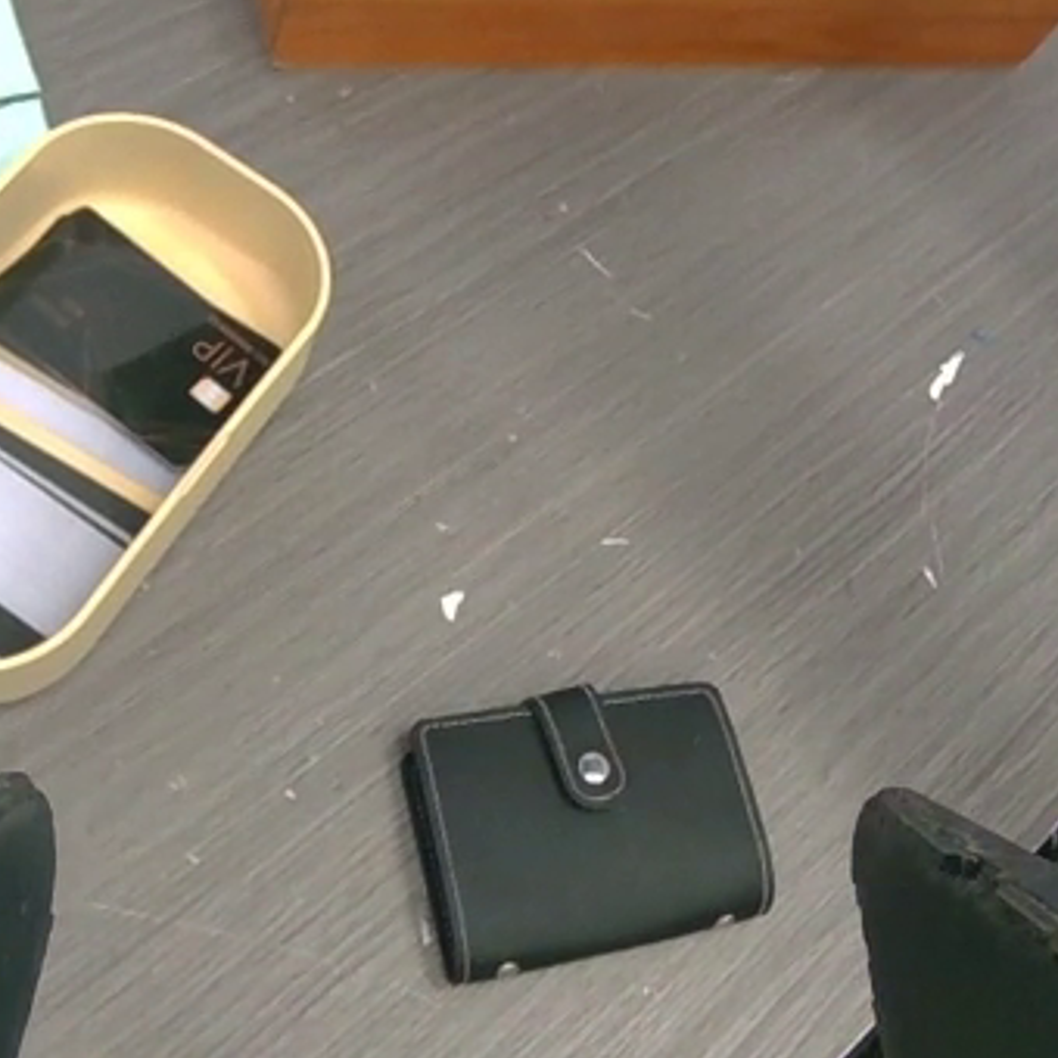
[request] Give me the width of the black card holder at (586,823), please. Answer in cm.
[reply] I'd say 10.6 cm.
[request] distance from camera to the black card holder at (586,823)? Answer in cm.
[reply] The black card holder at (586,823) sits about 40.8 cm away.
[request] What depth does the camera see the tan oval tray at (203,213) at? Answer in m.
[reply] That's 0.442 m.
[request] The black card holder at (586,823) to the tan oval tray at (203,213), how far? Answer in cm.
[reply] Just about 23.4 cm.
